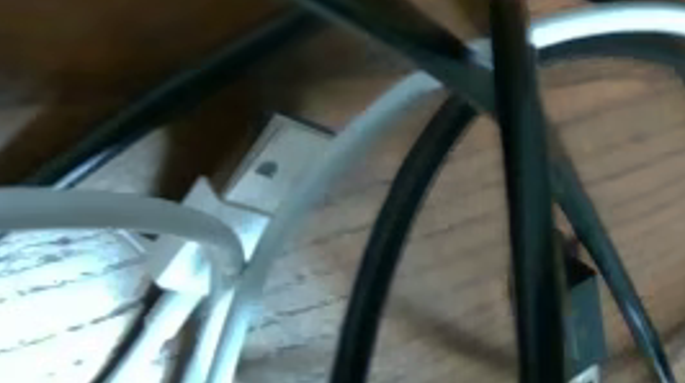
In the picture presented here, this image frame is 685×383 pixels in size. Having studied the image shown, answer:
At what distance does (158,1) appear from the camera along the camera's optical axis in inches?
3.99

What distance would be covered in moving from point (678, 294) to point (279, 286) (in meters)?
0.088

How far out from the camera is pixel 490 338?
0.145 m

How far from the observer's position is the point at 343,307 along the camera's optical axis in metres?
0.129

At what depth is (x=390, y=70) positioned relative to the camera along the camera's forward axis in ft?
0.378

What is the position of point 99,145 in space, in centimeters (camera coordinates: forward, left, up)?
(10.5, 2.7, 0.5)

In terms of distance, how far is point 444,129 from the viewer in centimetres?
11.5

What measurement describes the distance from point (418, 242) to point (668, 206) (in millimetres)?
54

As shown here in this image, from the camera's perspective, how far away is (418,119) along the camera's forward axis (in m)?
0.119

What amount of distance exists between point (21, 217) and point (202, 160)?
2.1cm

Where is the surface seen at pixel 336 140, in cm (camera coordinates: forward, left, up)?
(11.3, 0.0, 0.7)

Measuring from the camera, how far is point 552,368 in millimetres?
78

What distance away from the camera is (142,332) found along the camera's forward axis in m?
0.118

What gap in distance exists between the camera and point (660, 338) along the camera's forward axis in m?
0.166

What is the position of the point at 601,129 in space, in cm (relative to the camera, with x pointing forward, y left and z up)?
(13.6, -4.3, 1.1)

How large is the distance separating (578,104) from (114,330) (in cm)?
7.5
